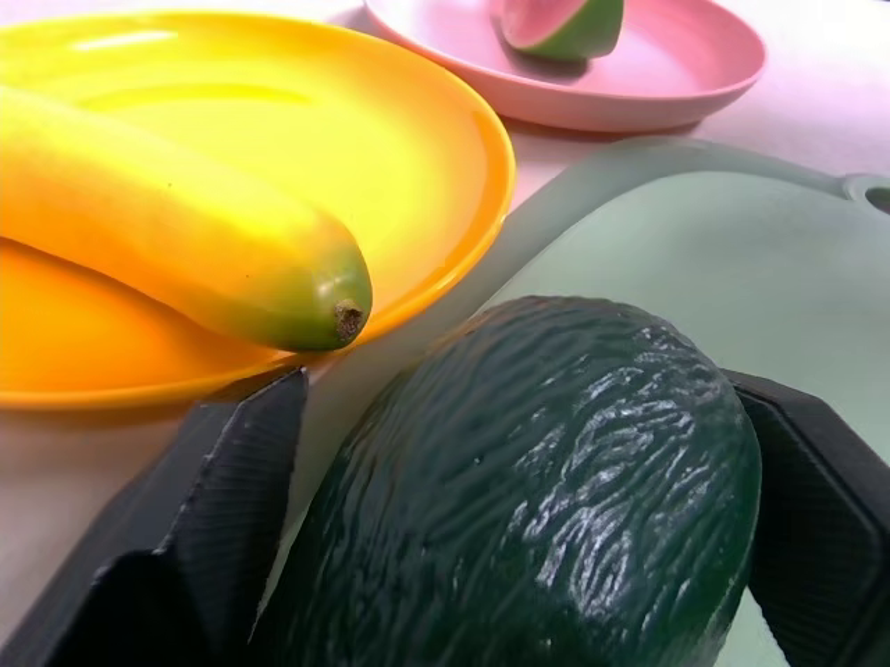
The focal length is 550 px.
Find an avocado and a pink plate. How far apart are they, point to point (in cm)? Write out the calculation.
Avocado: pixel (538, 500), depth ≈ 5.9 cm
Pink plate: pixel (684, 59), depth ≈ 27.7 cm
Difference across the image ≈ 19.6 cm
Depth difference = 27.7 − 5.9 = 21.8 cm
Straight-line distance = √(difference across the image² + depth difference²) = √(19.6² + 21.8²) = 29.3 cm
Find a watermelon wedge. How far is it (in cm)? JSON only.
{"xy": [545, 28], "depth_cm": 23.8}
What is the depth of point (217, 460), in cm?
6.6
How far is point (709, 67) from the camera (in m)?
0.27
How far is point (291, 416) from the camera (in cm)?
9.1
